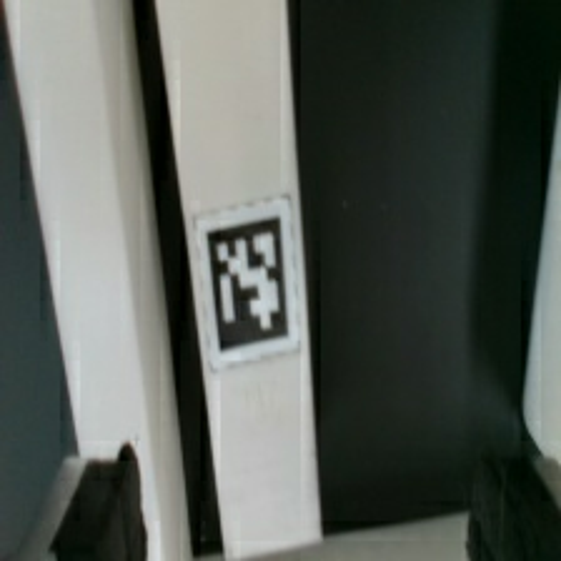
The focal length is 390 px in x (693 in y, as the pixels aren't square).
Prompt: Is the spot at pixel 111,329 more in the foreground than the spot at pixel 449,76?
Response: yes

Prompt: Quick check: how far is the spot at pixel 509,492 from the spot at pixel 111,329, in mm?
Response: 97 millimeters

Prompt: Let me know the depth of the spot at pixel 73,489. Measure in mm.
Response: 73 millimeters

